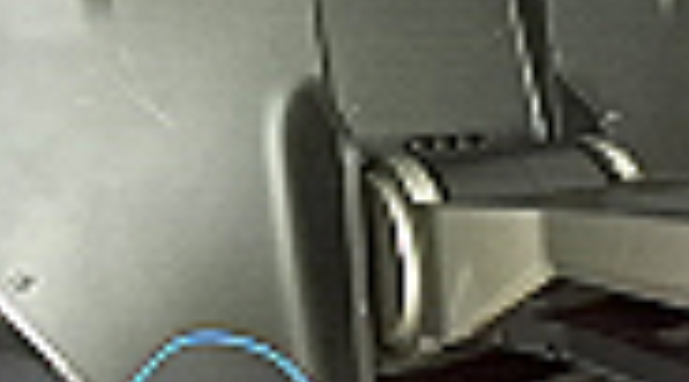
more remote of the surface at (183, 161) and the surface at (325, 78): surface at (325, 78)
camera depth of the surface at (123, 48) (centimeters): 41.5
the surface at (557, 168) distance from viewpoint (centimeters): 40.9
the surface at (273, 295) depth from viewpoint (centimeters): 42.2
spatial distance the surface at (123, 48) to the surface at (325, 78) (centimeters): 13.4
